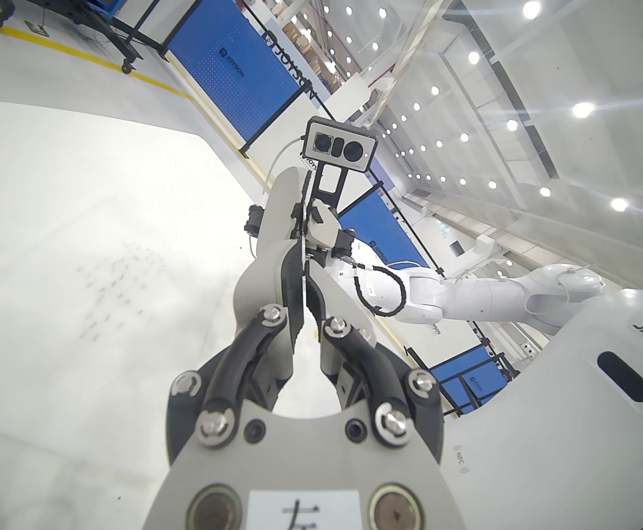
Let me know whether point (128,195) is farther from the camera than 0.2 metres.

Yes.

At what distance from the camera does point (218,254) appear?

About 0.45 metres from the camera.

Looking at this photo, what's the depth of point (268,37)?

Maybe 2.60 metres.

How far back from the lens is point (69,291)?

Somewhere near 0.22 metres.

